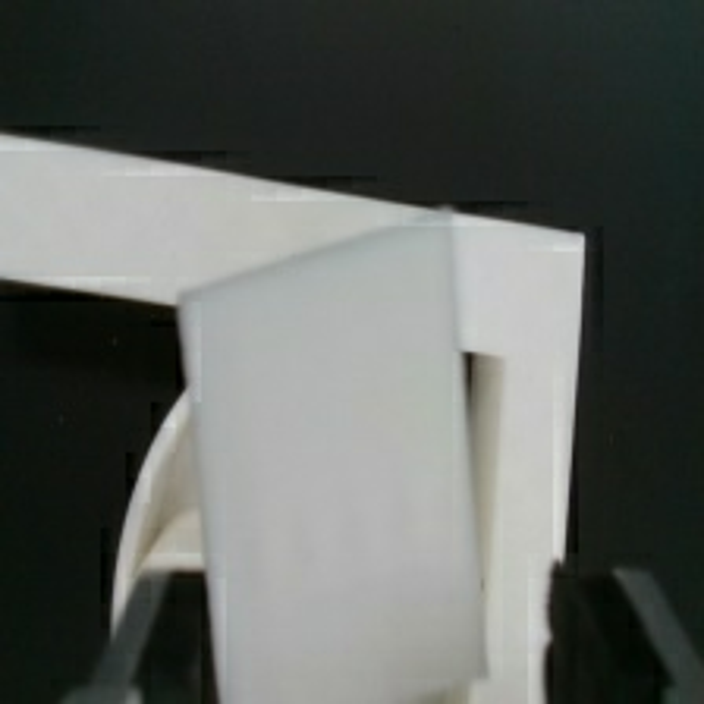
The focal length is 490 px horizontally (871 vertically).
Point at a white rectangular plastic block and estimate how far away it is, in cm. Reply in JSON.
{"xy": [328, 385], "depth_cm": 6.4}
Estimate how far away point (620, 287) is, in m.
0.166
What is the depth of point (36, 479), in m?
0.160
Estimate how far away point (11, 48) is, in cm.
15.2
